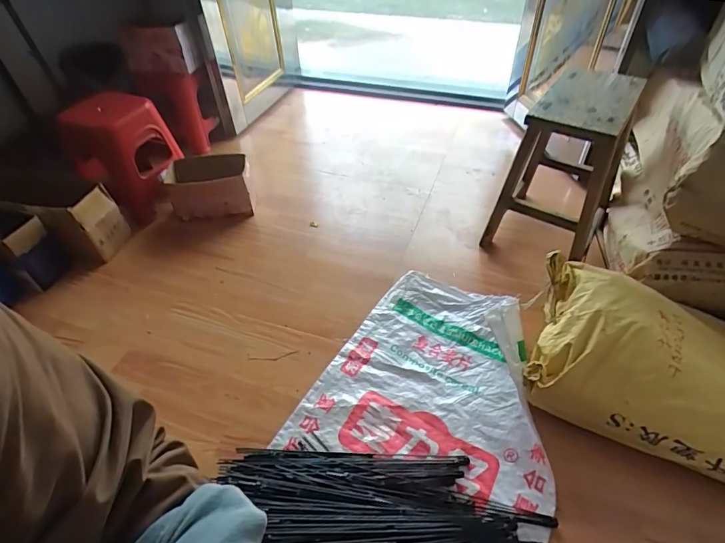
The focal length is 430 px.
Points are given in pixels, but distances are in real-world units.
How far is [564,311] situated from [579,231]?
0.38 m

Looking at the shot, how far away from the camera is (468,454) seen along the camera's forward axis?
1032mm

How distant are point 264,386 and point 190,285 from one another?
0.54 m

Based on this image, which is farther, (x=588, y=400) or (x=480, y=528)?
(x=588, y=400)

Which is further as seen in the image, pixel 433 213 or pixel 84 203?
pixel 433 213

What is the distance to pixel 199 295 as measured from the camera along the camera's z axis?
4.907 feet

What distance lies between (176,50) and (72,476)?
1.97 meters

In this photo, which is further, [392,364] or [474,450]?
[392,364]

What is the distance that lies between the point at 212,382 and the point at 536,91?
7.228ft

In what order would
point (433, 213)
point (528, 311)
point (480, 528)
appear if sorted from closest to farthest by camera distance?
point (480, 528) < point (528, 311) < point (433, 213)

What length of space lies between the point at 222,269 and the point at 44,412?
139.8 centimetres

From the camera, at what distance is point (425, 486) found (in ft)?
3.14

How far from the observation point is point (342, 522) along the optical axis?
83.6cm

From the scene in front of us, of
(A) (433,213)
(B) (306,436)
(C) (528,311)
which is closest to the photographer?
(B) (306,436)

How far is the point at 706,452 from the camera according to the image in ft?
2.94

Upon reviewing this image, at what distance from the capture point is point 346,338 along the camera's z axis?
1.30 metres

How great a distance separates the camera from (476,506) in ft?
3.05

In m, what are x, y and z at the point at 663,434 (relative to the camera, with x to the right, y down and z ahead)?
(0.644, 0.349, 0.922)

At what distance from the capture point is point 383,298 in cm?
138.9

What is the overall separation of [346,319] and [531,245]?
2.386 feet

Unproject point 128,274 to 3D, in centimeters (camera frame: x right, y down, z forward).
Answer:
(-83.8, 1.1, 154.1)

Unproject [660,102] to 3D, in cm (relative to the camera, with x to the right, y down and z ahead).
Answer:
(95.6, -54.3, 138.4)

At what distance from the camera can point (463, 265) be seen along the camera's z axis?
1556 mm
